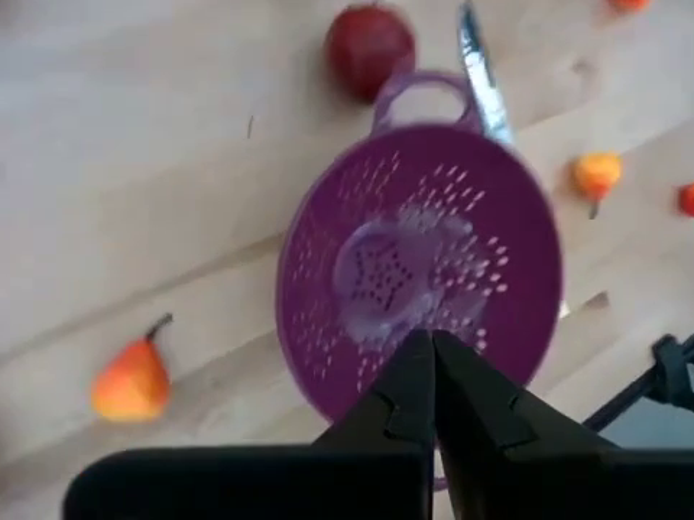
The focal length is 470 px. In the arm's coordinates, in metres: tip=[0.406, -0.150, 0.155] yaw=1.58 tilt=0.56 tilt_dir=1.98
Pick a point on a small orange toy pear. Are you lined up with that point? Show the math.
Small orange toy pear: pixel (130, 389)
Where the gripper would land: (295, 285)
Gap right in the picture ~ -0.062 m
Gap up in the picture ~ -0.044 m
Picture right, in the arm's axes = (cos(yaw), sin(yaw)) = (cos(1.58), sin(1.58)) = (-0.009, 1.000)
Picture up, in the arm's axes = (-sin(yaw), cos(yaw)) = (-1.000, -0.009)
Move = gap right * picture right + gap up * picture up = -0.062 * (-0.009, 1.000) + (-0.044) * (-1.000, -0.009) = (0.045, -0.062) m
Target = tip + move = (0.406, -0.150) + (0.045, -0.062) = (0.451, -0.212) m
Distance to move = sqrt(0.045**2 + (-0.062)**2) = 0.077 m
Lined up (within 0.02 m)? 0.077 >= 0.02, so no
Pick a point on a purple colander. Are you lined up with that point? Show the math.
Purple colander: pixel (424, 244)
Where the gripper would land: (295, 285)
Gap right in the picture ~ 0.085 m
Gap up in the picture ~ 0.009 m
Picture right, in the arm's axes = (cos(yaw), sin(yaw)) = (cos(1.58), sin(1.58)) = (-0.009, 1.000)
Picture up, in the arm's axes = (-sin(yaw), cos(yaw)) = (-1.000, -0.009)
Move = gap right * picture right + gap up * picture up = 0.085 * (-0.009, 1.000) + 0.009 * (-1.000, -0.009) = (-0.010, 0.085) m
Target = tip + move = (0.406, -0.150) + (-0.010, 0.085) = (0.396, -0.065) m
Distance to move = sqrt((-0.010)**2 + 0.085**2) = 0.086 m
Lined up (within 0.02 m)? 0.086 >= 0.02, so no
